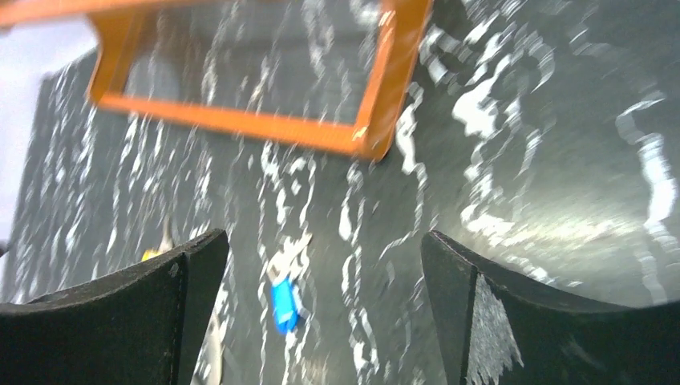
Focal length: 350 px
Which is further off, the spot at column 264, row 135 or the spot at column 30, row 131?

spot at column 30, row 131

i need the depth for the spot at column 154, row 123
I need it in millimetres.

473

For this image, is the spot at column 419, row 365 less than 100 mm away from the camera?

no

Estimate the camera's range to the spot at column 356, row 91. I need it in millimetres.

304

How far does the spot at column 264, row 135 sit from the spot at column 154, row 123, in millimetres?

242

